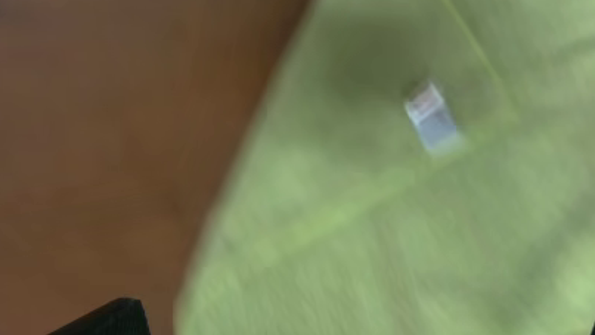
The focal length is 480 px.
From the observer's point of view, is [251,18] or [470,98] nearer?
[470,98]

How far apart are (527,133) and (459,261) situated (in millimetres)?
82

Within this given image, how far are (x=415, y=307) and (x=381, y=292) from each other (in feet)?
0.065

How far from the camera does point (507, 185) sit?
0.255 metres

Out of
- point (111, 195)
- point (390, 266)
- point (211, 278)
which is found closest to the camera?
point (390, 266)

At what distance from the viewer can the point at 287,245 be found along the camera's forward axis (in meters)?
0.279

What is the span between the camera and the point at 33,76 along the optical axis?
33.6 centimetres

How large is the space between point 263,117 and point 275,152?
0.023 metres

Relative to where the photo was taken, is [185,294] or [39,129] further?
[39,129]

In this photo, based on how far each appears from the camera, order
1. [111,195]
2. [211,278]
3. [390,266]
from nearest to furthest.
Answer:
[390,266]
[211,278]
[111,195]

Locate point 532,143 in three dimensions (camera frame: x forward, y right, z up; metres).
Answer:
(0.255, 0.133, 0.013)

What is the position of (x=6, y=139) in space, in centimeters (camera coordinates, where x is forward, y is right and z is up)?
(33.2, -18.3, 1.8)

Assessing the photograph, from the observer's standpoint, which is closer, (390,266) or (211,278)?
(390,266)

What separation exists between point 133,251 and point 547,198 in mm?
241

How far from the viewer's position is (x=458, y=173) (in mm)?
263

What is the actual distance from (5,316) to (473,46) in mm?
322

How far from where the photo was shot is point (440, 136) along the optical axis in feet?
0.880

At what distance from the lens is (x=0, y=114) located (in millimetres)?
337

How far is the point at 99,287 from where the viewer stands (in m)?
0.302

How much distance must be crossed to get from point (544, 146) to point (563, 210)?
37 millimetres

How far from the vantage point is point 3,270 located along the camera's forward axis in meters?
0.318

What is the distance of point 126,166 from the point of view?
12.23 inches

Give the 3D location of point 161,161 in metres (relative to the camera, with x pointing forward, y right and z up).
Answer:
(0.306, -0.081, 0.004)
